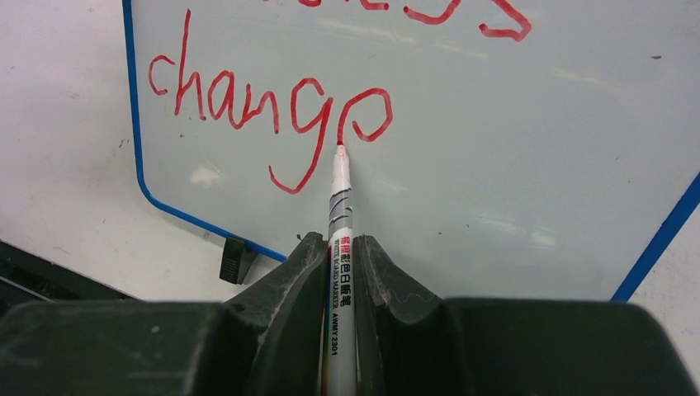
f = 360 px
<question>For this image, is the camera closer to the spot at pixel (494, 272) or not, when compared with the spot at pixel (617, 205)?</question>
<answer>no</answer>
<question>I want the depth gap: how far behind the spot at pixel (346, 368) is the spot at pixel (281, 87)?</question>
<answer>about 0.091 metres</answer>
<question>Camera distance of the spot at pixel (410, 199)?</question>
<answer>about 0.186 metres</answer>
